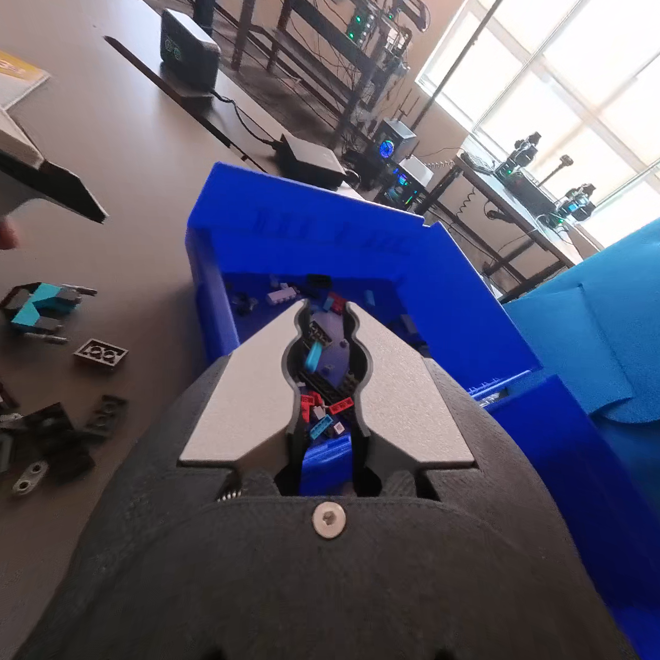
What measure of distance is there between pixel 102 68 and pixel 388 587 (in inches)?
22.00

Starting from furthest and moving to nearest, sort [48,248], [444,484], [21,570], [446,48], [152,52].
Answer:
[446,48]
[152,52]
[48,248]
[21,570]
[444,484]

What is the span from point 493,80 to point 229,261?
3804 millimetres

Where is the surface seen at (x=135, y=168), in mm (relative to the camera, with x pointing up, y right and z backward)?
(169, -204, -290)

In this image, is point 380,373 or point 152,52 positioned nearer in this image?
point 380,373

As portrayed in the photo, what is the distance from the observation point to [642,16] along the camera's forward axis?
7.183ft

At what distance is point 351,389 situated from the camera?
0.268 meters

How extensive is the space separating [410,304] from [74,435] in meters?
0.362

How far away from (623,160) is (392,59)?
8.070 feet

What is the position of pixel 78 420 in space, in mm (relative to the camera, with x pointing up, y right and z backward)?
(-55, -152, -167)

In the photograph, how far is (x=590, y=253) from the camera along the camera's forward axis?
3.115m

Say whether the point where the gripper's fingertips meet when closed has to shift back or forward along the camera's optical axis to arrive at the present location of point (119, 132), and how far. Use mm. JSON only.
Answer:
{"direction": "forward", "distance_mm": 152}

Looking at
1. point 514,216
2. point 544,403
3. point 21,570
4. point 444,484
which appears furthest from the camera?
point 514,216

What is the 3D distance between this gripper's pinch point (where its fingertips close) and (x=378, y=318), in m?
0.213

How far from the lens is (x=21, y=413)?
0.514 ft

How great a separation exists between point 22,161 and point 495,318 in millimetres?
375

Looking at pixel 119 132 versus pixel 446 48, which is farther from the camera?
pixel 446 48

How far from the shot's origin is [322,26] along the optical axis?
2.272 metres

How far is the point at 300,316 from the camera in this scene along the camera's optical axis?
12.0 cm

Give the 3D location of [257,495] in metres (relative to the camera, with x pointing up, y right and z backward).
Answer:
(-0.034, -0.015, -0.057)

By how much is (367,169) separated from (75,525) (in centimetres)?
294.1

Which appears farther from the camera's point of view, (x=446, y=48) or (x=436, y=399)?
(x=446, y=48)

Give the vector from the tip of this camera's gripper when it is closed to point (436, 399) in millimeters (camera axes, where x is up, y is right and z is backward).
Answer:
(-35, 33, 72)

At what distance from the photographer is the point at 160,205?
11.07 inches

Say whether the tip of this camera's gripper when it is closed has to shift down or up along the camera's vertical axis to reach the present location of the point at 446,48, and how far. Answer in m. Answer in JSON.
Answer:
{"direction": "up", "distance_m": 2.724}

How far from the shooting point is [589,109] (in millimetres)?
2586

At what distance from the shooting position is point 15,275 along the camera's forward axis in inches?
7.46
